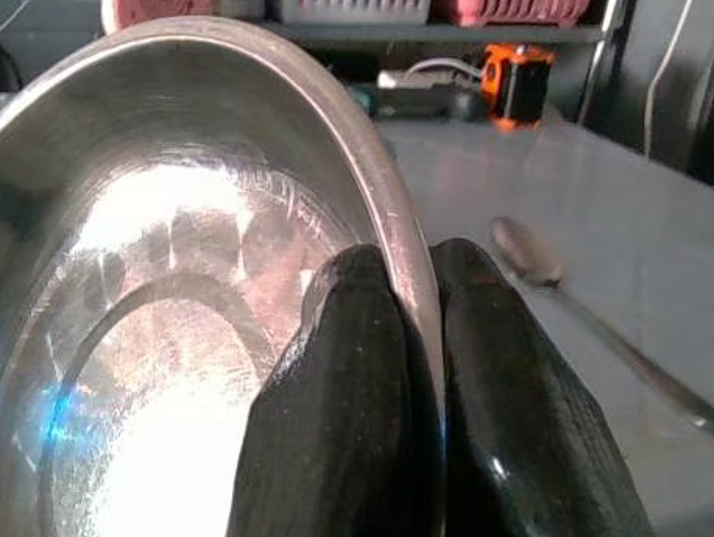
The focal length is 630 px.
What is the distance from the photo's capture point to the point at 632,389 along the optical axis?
325 mm

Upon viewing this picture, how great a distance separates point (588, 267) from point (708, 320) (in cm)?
8.3

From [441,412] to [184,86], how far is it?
3.93 inches

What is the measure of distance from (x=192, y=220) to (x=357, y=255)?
8.1cm

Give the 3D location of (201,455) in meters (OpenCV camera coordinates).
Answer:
(-0.032, 0.039, 0.134)

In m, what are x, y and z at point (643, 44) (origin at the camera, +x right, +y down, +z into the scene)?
(0.448, -0.351, 0.969)

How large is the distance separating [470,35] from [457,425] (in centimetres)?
95.0

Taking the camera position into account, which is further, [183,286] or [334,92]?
[183,286]

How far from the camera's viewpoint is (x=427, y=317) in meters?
0.08

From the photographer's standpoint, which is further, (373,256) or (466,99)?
(466,99)

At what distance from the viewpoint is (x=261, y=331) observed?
0.446 ft

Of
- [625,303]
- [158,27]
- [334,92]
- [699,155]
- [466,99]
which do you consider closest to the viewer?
[334,92]

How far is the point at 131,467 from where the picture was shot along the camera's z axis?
0.15 metres

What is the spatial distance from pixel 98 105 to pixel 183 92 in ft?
0.09

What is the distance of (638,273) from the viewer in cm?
43.9

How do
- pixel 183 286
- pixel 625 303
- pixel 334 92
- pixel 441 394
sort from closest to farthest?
1. pixel 441 394
2. pixel 334 92
3. pixel 183 286
4. pixel 625 303

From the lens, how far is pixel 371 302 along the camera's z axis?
73 millimetres

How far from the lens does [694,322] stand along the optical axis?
38.7 centimetres

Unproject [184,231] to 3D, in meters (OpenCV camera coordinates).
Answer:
(-0.043, -0.009, 0.157)

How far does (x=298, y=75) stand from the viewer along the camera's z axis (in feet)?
0.34

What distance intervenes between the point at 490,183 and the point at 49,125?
1.560ft

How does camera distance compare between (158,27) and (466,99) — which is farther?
(466,99)

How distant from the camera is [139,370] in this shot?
0.510 ft
